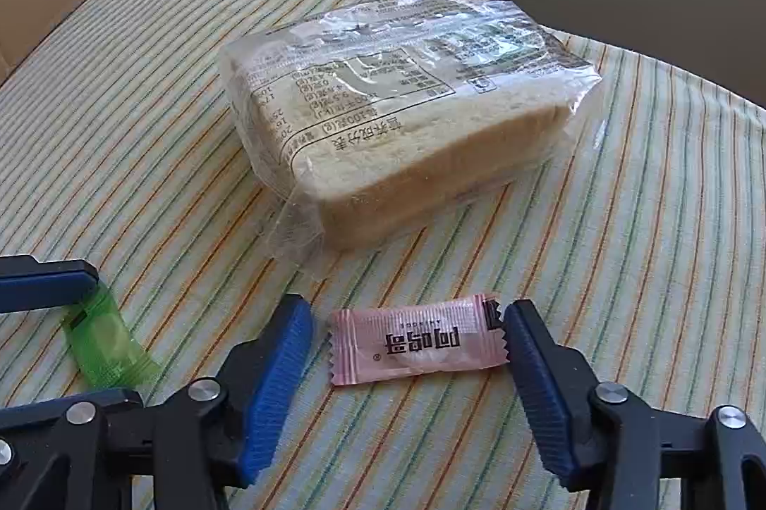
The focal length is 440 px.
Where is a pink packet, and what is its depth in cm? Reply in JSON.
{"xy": [448, 336], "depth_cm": 11.5}
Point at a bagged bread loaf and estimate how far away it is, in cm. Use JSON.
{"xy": [374, 113], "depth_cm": 11.4}
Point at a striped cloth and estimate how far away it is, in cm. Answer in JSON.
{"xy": [711, 253], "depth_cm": 13.2}
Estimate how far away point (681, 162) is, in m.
0.154
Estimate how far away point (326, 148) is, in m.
0.112
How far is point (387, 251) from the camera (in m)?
0.136
